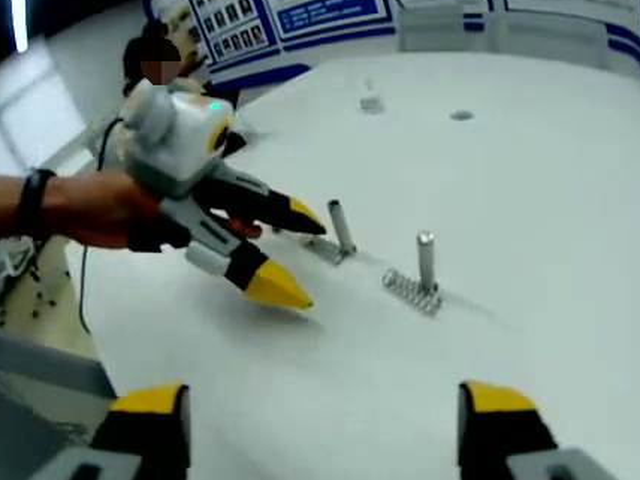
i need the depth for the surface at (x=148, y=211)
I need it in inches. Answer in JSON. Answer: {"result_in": 8.4}
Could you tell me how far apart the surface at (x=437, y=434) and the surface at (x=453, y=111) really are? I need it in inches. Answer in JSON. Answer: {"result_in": 19.6}
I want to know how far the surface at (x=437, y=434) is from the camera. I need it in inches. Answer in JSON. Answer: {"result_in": 6.2}
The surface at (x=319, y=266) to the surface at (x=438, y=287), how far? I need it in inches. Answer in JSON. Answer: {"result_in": 4.5}
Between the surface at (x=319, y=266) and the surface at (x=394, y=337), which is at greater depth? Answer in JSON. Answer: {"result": "surface at (x=319, y=266)"}
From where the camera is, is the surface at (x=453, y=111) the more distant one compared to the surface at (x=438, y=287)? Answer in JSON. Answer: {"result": true}
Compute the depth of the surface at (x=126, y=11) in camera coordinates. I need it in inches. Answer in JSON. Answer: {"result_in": 116.5}
